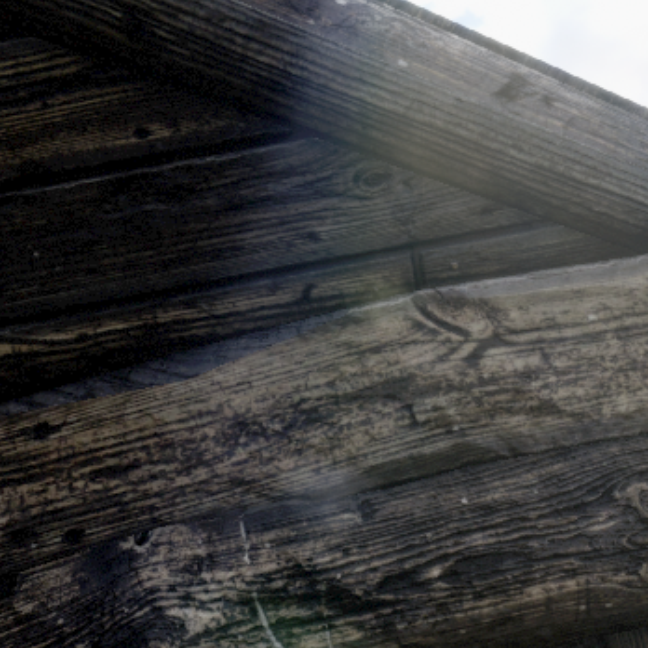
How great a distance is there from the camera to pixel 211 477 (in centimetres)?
135

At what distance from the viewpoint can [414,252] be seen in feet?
4.77

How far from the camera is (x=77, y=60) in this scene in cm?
140

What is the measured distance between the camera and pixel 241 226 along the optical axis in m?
1.44

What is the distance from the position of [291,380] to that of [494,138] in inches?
27.8

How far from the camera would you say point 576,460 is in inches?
52.0

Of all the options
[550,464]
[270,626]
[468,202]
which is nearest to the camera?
[270,626]

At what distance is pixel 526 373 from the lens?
137 cm

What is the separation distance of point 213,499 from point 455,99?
1.04 metres

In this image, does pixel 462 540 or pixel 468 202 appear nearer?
pixel 462 540

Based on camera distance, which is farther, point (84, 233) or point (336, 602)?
point (84, 233)

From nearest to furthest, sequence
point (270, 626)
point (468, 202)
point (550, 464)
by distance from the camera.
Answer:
1. point (270, 626)
2. point (550, 464)
3. point (468, 202)

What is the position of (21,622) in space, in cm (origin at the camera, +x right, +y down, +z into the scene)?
(-66, 66, 129)

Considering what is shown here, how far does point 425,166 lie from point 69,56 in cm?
81

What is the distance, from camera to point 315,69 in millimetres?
1324

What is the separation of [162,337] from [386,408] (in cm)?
57

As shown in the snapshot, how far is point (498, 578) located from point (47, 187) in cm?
133

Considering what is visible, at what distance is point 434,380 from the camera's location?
137cm

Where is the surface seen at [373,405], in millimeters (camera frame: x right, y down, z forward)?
(117, 189, 1360)

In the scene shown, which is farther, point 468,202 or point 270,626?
point 468,202

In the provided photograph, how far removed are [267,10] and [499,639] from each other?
1.43 metres

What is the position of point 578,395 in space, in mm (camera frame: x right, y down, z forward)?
(600, 169, 1358)

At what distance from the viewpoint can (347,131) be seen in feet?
4.53
